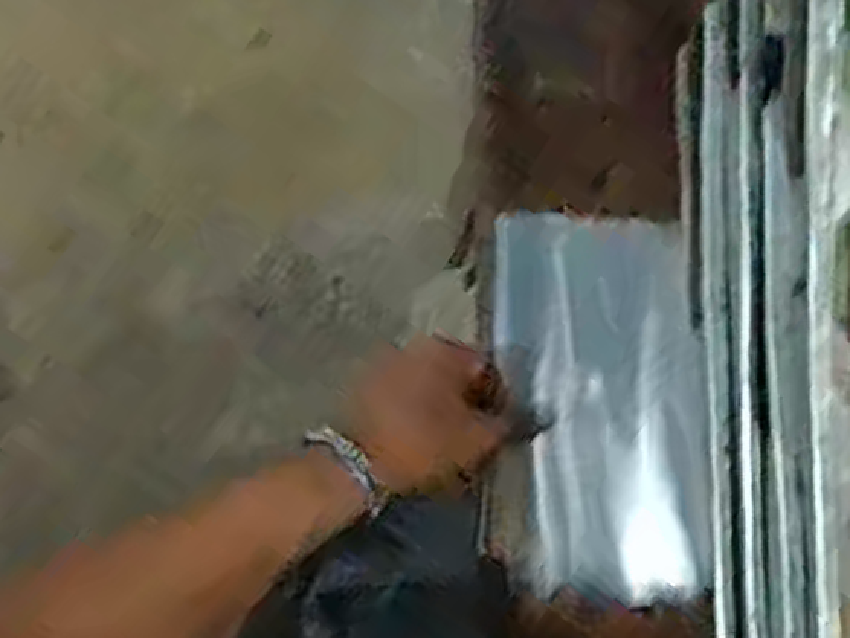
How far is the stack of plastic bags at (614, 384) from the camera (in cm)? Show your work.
Edges: (594, 219), (604, 598)
Physical size ≈ 20.7 cm
Size in pixels = √((604 − 594)² + (598 − 219)²) = 379 px
Focal length ≈ 1130 px
Distance = focal length × physical size / size in pixels = 1130 × 20.7 / 379 = 61.7 cm
